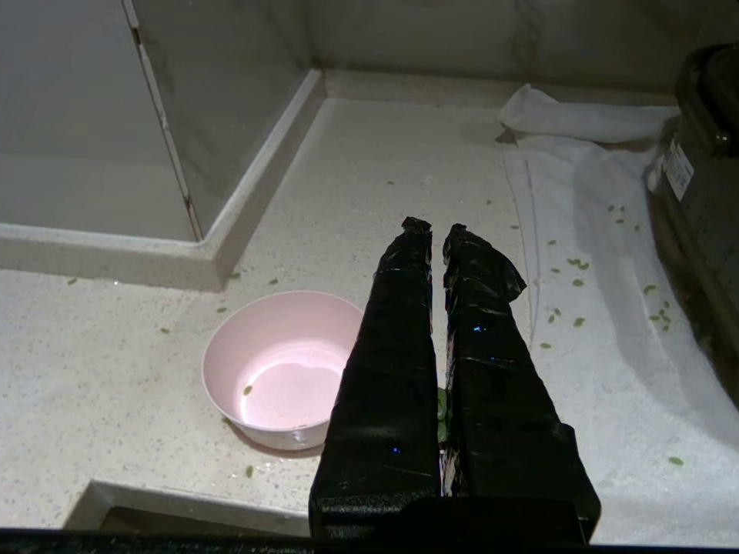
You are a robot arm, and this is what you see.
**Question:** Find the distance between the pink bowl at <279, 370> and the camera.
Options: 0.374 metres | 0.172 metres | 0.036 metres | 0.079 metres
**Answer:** 0.374 metres

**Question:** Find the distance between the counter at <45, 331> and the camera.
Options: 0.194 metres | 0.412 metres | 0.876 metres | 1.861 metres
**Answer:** 0.412 metres

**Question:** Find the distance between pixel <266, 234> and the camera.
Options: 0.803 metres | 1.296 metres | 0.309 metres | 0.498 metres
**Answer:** 0.498 metres

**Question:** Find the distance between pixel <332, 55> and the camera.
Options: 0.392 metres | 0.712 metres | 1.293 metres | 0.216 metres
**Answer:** 0.712 metres

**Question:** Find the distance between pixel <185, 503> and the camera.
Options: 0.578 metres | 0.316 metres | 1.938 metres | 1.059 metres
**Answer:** 0.316 metres

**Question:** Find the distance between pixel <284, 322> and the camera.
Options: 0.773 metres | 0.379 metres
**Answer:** 0.379 metres

